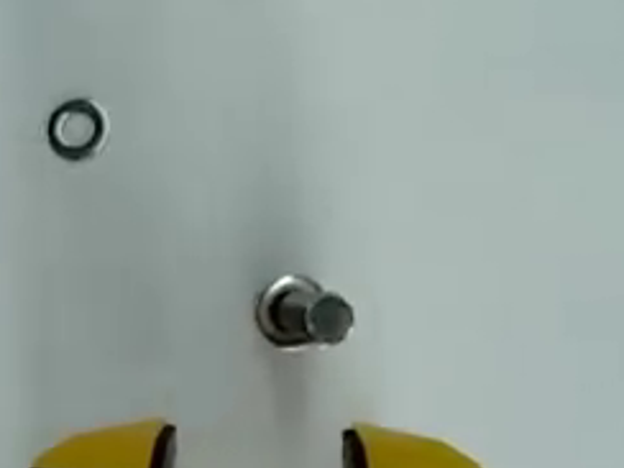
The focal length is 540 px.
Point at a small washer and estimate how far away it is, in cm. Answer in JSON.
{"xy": [78, 129], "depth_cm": 15.8}
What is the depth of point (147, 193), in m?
0.156
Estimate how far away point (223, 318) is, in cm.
15.0
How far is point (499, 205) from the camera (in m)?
0.158
